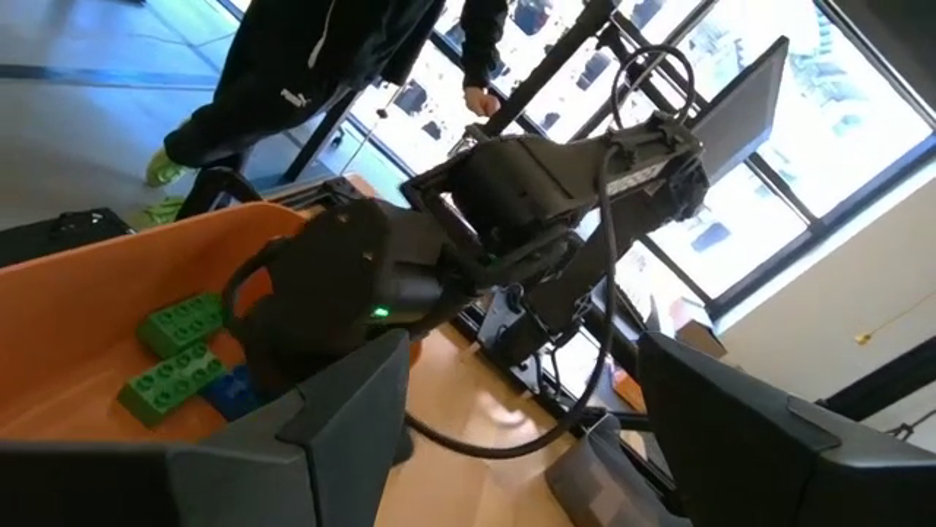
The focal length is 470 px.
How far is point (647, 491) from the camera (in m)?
0.66
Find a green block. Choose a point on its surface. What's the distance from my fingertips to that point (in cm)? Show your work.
Where the fingertips would meet: at (516, 350), depth: about 11.0 cm
Green block: at (154, 393), depth: about 30.9 cm
Ahead = object depth - fingertip depth = 30.9 - 11.0 = 19.9 cm
Right of the fingertips: about -22.0 cm
Down from the fingertips: about 6.4 cm
Straight-line distance = sqrt(ahead^2 + right^2 + down^2) = sqrt(19.9^2 + (-22.0)^2 + 6.4^2) = 30.3 cm
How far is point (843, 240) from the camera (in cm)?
279.7
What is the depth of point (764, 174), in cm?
302.4
